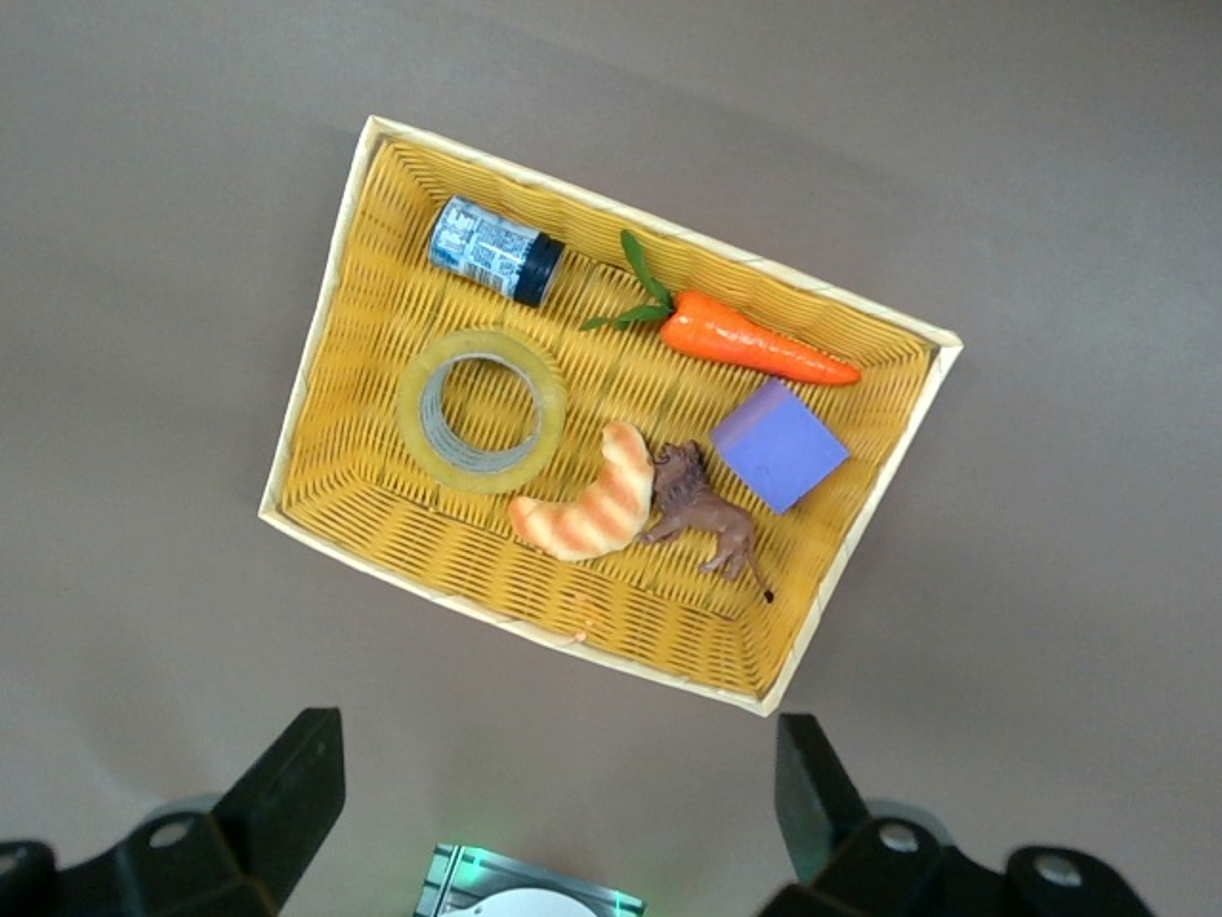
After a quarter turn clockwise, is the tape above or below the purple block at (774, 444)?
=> above
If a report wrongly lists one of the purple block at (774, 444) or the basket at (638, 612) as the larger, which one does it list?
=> the purple block
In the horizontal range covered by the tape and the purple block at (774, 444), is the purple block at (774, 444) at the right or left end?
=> right
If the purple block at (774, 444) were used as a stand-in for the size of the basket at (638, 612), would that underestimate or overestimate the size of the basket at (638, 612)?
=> underestimate
